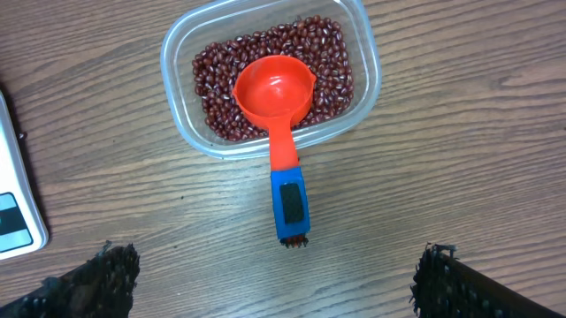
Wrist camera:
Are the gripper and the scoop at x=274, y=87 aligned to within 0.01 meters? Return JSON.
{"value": false}
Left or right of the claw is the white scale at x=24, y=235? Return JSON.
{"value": "left"}
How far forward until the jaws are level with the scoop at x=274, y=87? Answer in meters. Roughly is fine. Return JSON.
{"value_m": 0.19}
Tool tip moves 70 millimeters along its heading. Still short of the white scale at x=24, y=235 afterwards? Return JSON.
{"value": true}
